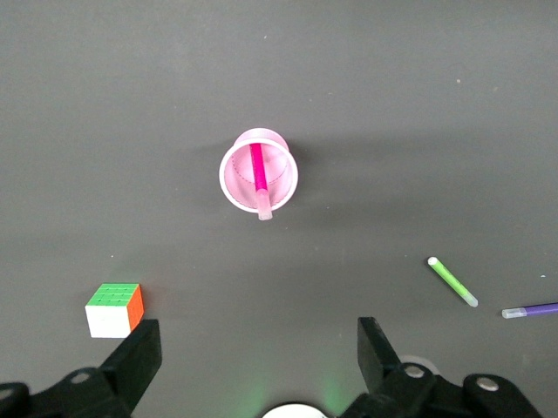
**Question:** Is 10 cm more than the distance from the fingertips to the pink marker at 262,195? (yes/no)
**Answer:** No.

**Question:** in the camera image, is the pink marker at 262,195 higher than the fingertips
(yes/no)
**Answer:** Yes.

